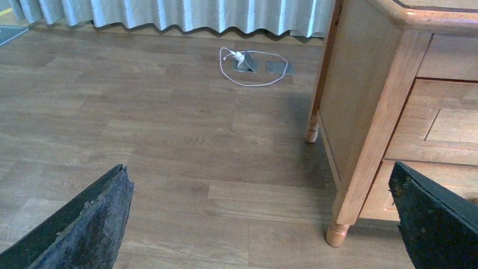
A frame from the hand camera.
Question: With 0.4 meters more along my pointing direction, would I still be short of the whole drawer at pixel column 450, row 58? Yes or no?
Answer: No

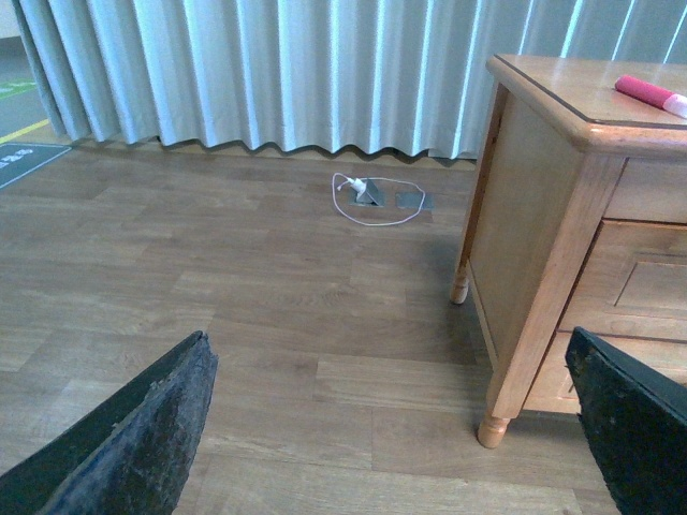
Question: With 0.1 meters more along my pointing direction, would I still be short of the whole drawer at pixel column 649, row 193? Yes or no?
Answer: Yes

